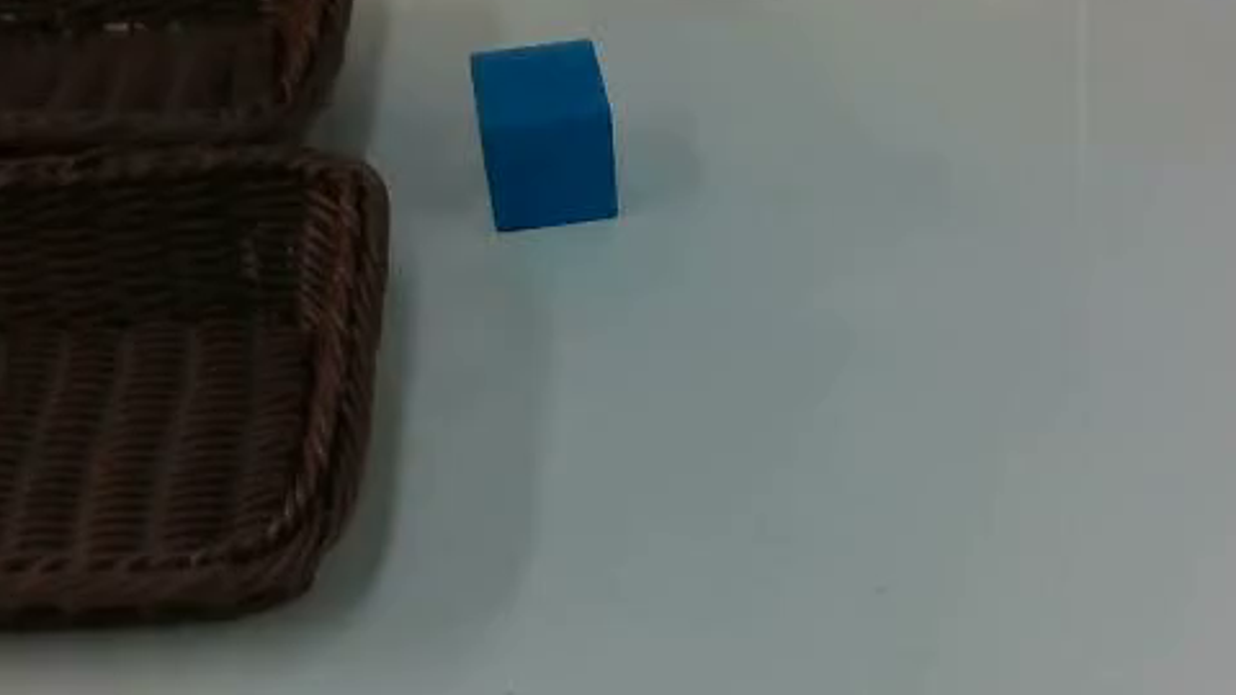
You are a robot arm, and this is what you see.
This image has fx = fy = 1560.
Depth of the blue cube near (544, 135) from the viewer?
About 58.4 centimeters from the camera.

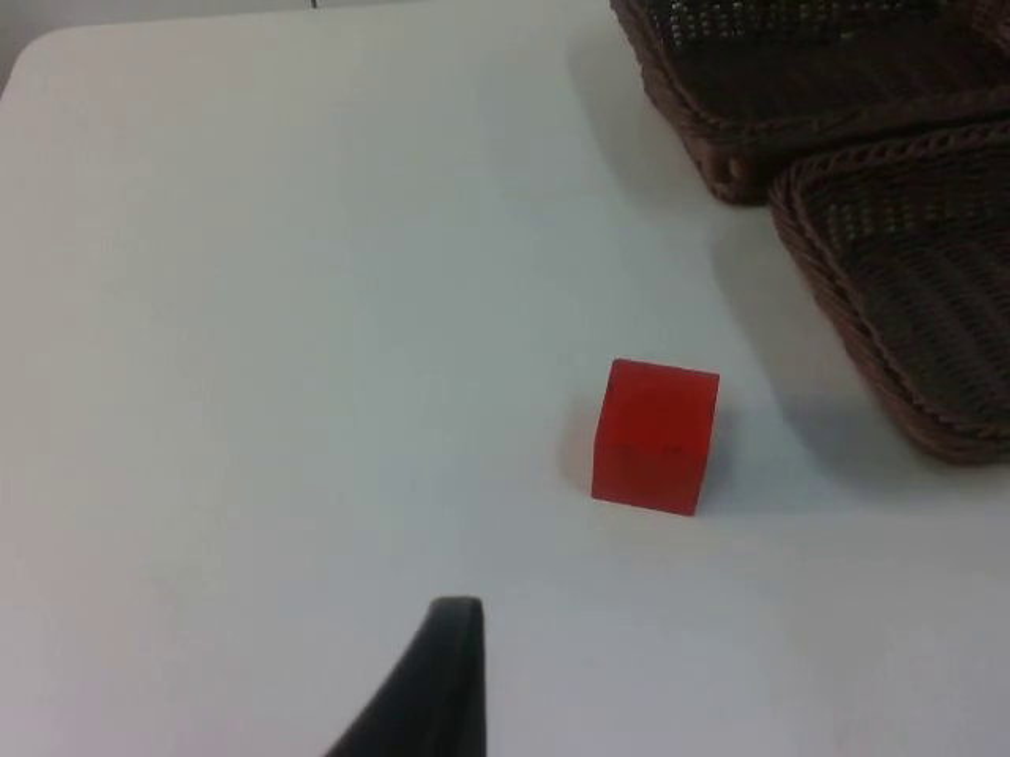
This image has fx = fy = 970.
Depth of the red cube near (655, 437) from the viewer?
About 42.0 centimeters from the camera.

